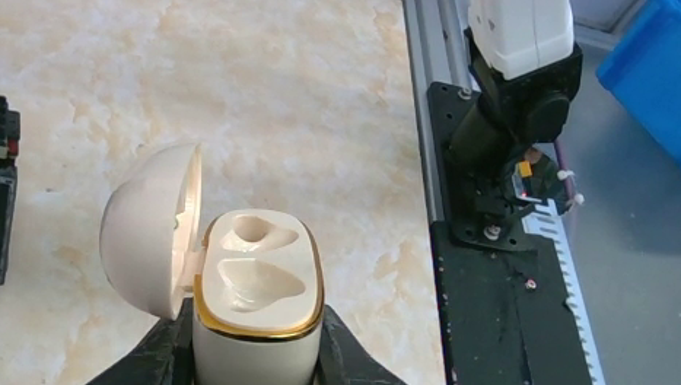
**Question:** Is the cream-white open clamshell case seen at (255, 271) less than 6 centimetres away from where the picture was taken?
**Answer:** no

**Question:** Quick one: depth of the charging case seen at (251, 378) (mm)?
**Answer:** about 102 millimetres

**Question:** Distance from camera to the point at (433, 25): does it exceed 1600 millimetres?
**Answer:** no

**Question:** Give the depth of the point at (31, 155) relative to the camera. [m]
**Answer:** about 0.45 metres

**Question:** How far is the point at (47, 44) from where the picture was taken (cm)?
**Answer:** about 53 centimetres

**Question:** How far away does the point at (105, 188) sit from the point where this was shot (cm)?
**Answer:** about 45 centimetres

